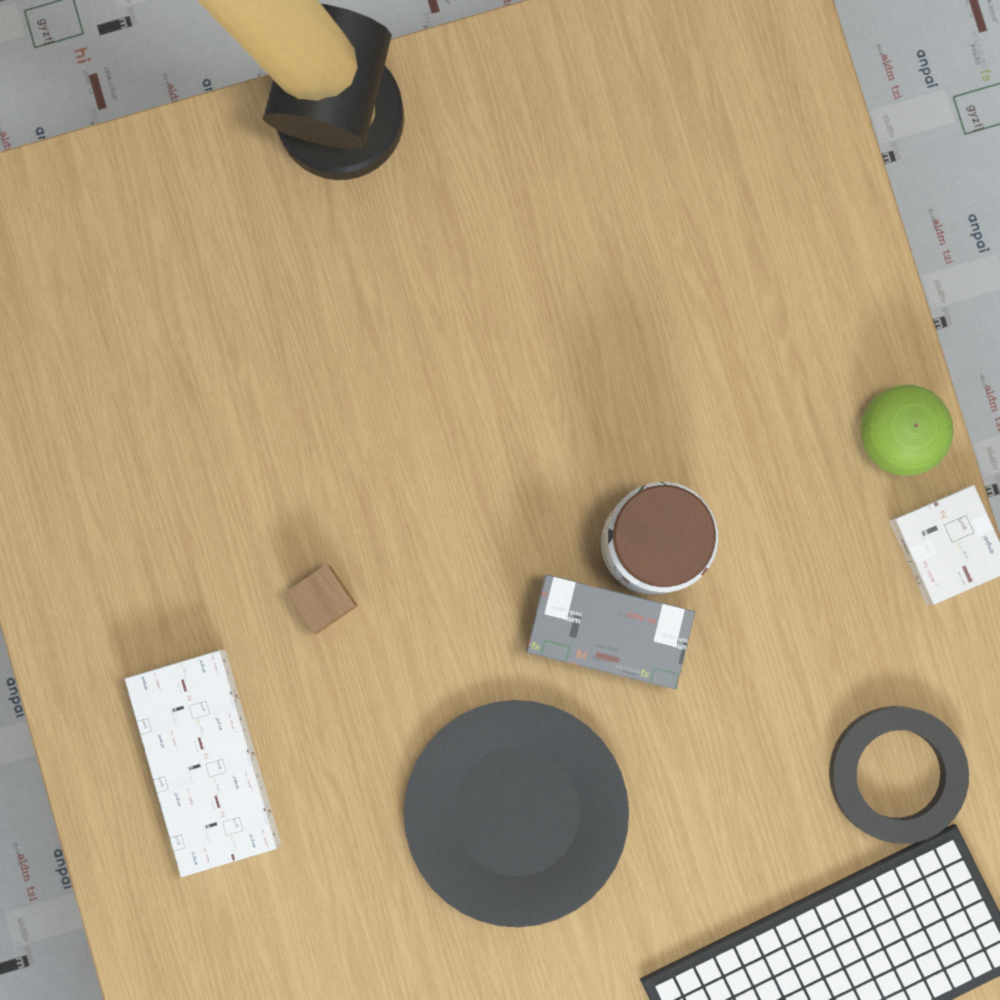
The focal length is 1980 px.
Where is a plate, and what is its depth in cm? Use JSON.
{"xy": [516, 813], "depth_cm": 170.2}
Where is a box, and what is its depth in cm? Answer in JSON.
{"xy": [610, 631], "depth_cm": 164.5}
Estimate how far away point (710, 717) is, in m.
1.711
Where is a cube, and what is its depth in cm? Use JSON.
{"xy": [321, 599], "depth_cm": 167.6}
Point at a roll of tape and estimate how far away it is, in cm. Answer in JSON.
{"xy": [946, 789], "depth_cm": 168.3}
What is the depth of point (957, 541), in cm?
169.1
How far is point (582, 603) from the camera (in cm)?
164.7
